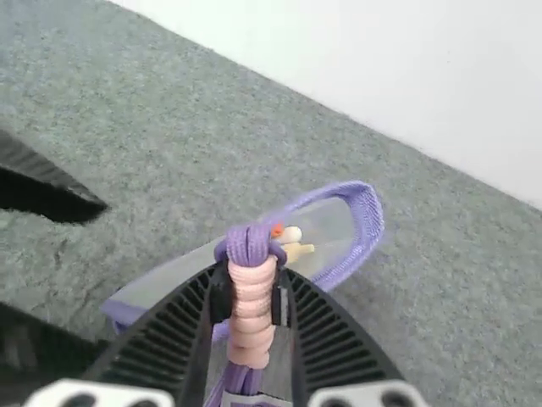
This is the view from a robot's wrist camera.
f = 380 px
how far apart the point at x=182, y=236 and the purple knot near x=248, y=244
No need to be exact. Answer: 11 inches.
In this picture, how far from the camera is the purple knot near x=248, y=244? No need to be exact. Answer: 4 inches.
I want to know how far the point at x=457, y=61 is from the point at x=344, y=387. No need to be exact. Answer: 18 inches.
